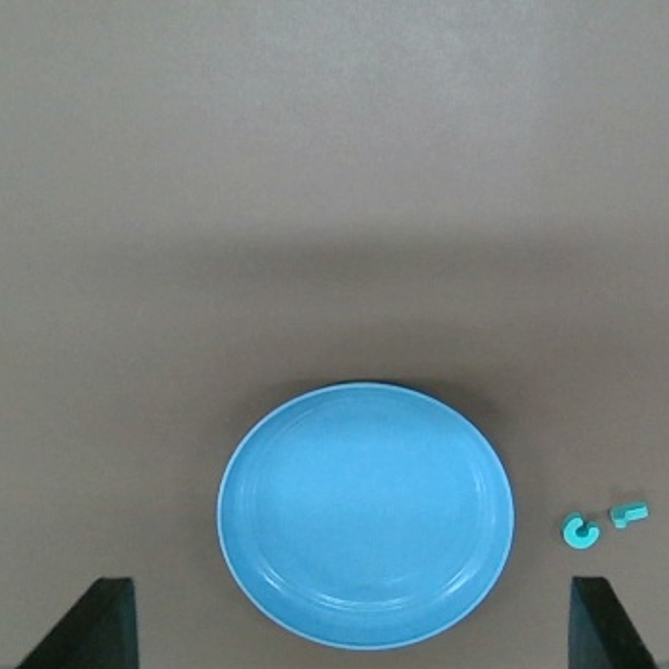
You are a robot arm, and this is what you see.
How deep is the blue plate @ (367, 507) relative to the fingertips, in the gripper's pointing direction?
(A) 34 cm (B) 20 cm (C) 12 cm
A
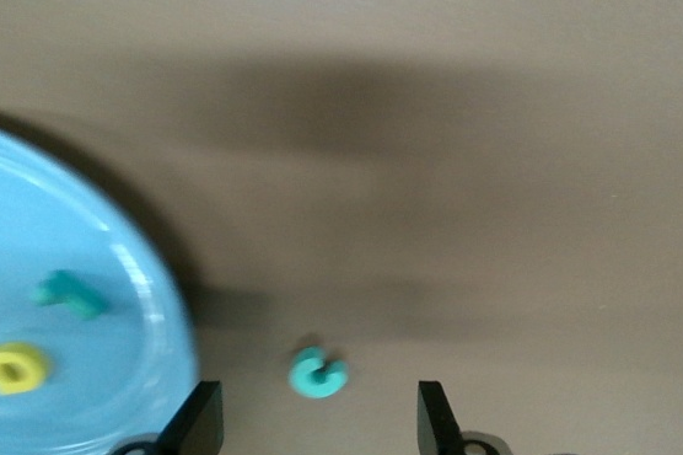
How deep is the blue plate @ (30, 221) relative to the fingertips, in the gripper's pointing direction?
(A) 2 cm (B) 3 cm
B
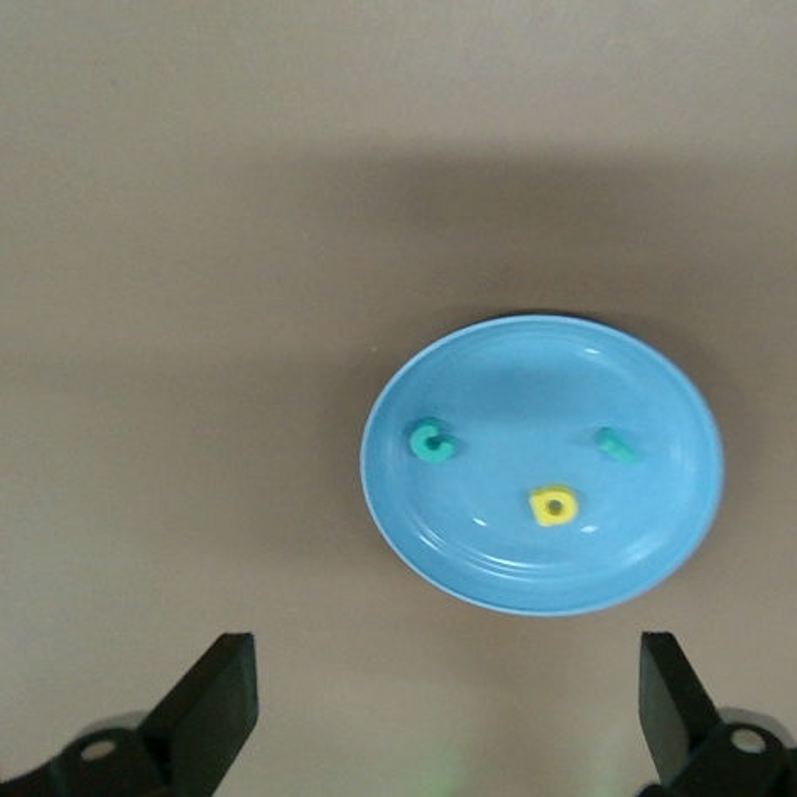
How deep is the blue plate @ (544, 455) relative to the fingertips, in the gripper's pointing direction?
(A) 12 cm (B) 65 cm (C) 37 cm (D) 22 cm
D
